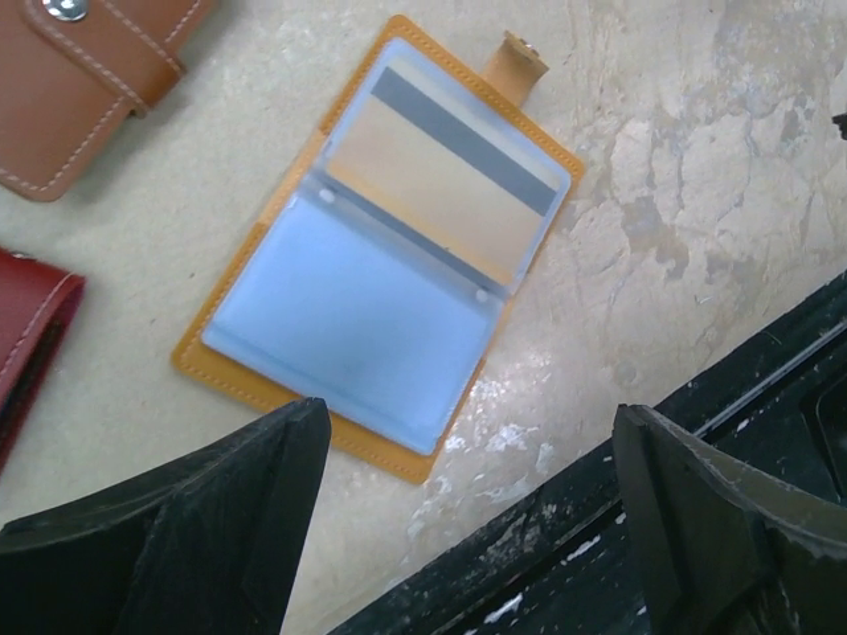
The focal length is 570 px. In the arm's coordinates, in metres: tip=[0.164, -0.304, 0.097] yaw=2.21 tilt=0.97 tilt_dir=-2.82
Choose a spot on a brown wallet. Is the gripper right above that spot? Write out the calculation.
Brown wallet: at (48, 66)
Spot straight below the gripper: (391, 395)
Error right in the picture ≈ -0.109 m
Error up in the picture ≈ 0.097 m
Picture right, in the arm's axes = (cos(yaw), sin(yaw)) = (cos(2.21), sin(2.21)) = (-0.597, 0.803)
Picture up, in the arm's axes = (-sin(yaw), cos(yaw)) = (-0.803, -0.597)
Move = error right × picture right + error up × picture up = -0.109 × (-0.597, 0.803) + 0.097 × (-0.803, -0.597) = (-0.013, -0.145) m
Goal = tip + move = (0.164, -0.304) + (-0.013, -0.145) = (0.151, -0.449) m
Length of the move = √((-0.013)² + (-0.145)²) = 0.146 m
Lined up (within 0.02 m)? 0.146 ≥ 0.02, so no
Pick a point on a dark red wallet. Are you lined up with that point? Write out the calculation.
Dark red wallet: at (5, 298)
Spot straight below the gripper: (391, 395)
Error right in the picture ≈ -0.115 m
Error up in the picture ≈ 0.030 m
Picture right, in the arm's axes = (cos(yaw), sin(yaw)) = (cos(2.21), sin(2.21)) = (-0.597, 0.803)
Picture up, in the arm's axes = (-sin(yaw), cos(yaw)) = (-0.803, -0.597)
Move = error right × picture right + error up × picture up = -0.115 × (-0.597, 0.803) + 0.030 × (-0.803, -0.597) = (0.045, -0.110) m
Goal = tip + move = (0.164, -0.304) + (0.045, -0.110) = (0.209, -0.414) m
Length of the move = √(0.045² + (-0.110)²) = 0.119 m
Lined up (within 0.02 m)? 0.119 ≥ 0.02, so no
